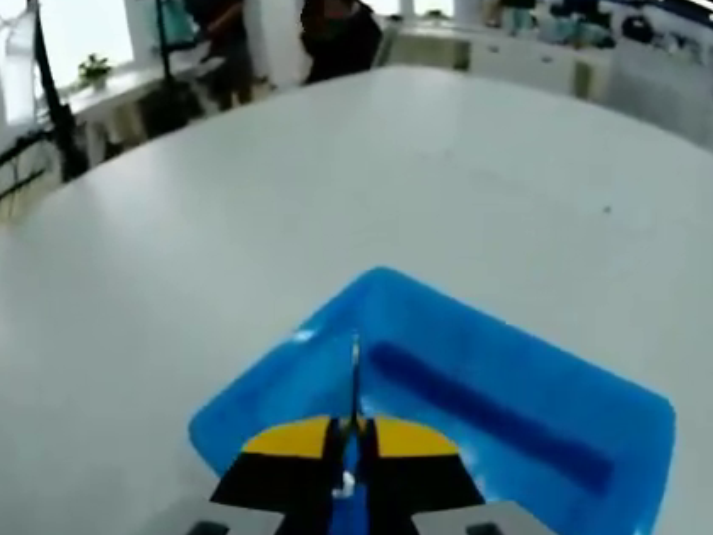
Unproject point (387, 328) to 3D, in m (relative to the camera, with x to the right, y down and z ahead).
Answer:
(0.017, 0.033, 0.194)

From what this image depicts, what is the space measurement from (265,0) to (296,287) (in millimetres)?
3994

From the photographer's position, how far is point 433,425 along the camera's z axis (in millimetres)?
168

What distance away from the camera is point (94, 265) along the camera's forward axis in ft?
0.937

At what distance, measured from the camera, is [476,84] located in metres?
0.743

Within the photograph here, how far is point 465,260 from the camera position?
0.270m

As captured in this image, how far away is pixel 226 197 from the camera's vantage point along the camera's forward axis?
36.6 centimetres

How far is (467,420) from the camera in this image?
16.7cm

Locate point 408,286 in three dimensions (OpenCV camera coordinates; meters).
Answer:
(0.025, 0.009, 0.173)

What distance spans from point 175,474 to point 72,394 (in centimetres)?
10.4

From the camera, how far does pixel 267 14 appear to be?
305.8 centimetres

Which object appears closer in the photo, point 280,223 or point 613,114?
point 280,223

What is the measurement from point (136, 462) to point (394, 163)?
0.381m

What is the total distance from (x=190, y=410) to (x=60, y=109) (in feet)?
2.407

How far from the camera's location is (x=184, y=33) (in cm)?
125.7

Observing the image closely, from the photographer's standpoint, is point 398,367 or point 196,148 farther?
point 196,148

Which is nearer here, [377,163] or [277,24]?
[377,163]

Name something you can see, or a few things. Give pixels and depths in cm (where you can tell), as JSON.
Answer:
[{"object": "blue container", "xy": [530, 403], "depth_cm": 15.4}, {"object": "tweezers", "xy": [353, 377]}]
